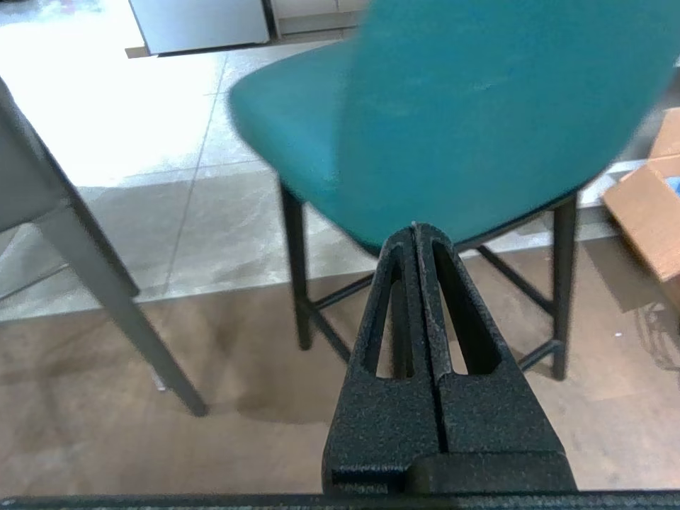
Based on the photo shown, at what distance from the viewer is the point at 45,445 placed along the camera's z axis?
0.96 m

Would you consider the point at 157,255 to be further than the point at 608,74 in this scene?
Yes

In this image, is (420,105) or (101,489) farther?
(101,489)

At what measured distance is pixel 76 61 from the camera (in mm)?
2439

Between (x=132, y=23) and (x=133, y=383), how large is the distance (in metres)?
2.04

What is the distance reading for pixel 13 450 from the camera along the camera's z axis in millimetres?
963

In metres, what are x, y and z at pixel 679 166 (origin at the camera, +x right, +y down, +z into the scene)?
(0.826, -0.215, 1.042)

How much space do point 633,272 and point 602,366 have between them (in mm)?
300

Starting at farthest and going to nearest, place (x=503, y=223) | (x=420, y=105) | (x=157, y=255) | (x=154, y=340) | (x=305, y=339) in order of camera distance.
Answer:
(x=157, y=255) > (x=305, y=339) > (x=154, y=340) > (x=503, y=223) > (x=420, y=105)

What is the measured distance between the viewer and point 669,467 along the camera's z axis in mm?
768

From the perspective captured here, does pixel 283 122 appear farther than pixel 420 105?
Yes

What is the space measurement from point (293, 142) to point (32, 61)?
2.68m

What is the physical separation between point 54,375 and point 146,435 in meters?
0.29

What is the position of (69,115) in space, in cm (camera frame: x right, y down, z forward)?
(-112.9, -58.3, 201.8)

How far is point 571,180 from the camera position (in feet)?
1.45

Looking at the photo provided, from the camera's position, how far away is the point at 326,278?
3.899ft

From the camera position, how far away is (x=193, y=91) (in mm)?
2079

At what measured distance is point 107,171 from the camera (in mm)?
1665

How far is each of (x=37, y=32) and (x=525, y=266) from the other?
310.8 cm

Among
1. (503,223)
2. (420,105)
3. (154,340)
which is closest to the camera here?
(420,105)

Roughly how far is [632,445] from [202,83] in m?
2.10

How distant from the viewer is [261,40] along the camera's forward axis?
242.1 cm

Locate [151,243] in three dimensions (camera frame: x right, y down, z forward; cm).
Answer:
(-53.8, -3.3, 136.6)
